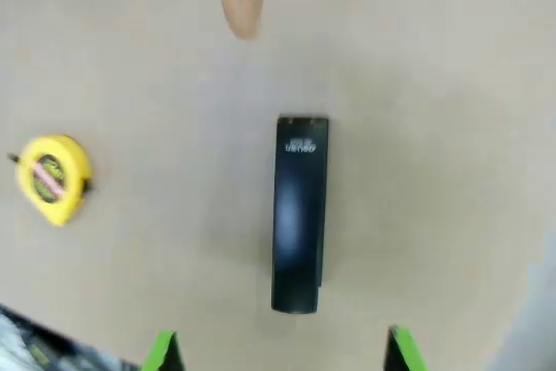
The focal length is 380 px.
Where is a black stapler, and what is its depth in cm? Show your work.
Position in the image: (300, 213)
Endpoints: (295, 313), (303, 116)
Size in the image = sqrt((303 - 295)^2 + (313 - 116)^2) = 197 px
True size ≈ 11.3 cm
Depth = focal length * true size / size in the image = 380 * 11.3 / 197 = 21.8 cm
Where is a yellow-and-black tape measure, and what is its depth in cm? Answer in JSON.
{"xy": [53, 178], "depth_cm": 24.4}
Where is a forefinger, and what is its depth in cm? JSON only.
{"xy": [240, 1], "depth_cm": 21.1}
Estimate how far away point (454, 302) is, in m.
0.27
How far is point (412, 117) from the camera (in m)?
0.23
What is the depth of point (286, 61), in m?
0.22
